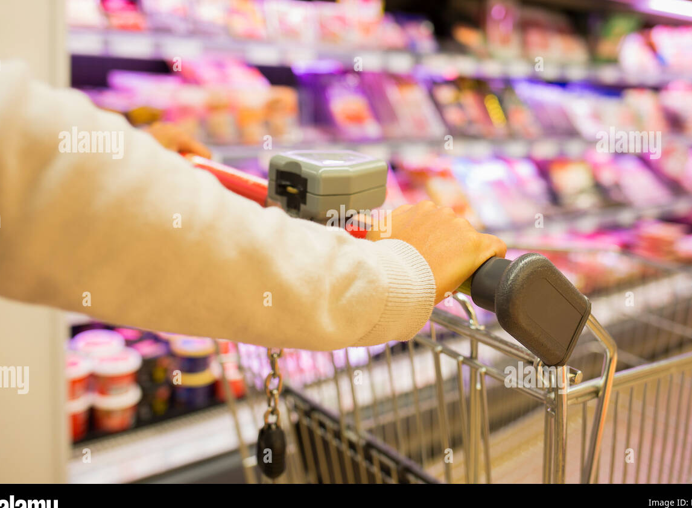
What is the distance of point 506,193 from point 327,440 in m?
2.14

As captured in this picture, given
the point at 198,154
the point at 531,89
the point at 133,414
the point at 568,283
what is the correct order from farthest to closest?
the point at 531,89
the point at 133,414
the point at 198,154
the point at 568,283

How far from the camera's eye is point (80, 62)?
216 cm

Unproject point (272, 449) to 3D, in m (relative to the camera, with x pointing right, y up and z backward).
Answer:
(-0.12, -0.31, -0.92)

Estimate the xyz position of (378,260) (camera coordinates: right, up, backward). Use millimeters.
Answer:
(36, -7, -630)

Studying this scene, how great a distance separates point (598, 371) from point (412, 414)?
2.97 feet

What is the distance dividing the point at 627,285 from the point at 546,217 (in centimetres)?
84

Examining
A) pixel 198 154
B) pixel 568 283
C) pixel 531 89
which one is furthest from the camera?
pixel 531 89

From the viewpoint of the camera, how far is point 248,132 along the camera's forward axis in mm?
2150

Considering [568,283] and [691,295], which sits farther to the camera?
[691,295]

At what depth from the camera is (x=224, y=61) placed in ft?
7.86

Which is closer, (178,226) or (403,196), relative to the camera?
(178,226)

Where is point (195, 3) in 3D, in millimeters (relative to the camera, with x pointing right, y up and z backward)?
(-534, 893, -2029)

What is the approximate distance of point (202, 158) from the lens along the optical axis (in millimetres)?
1089

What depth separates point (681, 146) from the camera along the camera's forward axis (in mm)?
4179

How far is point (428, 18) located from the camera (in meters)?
3.00

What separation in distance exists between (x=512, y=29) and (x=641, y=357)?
1.92 m

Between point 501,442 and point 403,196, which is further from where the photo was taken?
point 403,196

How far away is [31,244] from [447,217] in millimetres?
462

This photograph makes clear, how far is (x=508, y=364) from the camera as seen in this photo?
2.39 meters

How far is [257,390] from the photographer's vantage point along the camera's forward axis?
1.28 metres

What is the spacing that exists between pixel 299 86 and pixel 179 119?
0.79m

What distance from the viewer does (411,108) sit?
2687 millimetres
